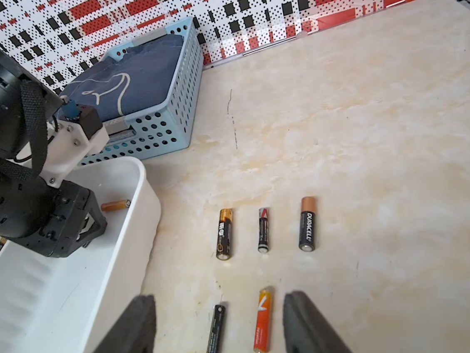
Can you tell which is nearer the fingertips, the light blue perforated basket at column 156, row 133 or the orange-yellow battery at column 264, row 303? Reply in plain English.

The answer is the orange-yellow battery.

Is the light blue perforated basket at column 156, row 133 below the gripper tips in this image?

No.

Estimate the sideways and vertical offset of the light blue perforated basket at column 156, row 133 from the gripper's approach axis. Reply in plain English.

Move the gripper 88 mm left and 63 mm down.

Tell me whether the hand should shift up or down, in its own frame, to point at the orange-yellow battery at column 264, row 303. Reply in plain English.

To aim directly at the orange-yellow battery at column 264, row 303, the end effector must shift, in its own frame, down.

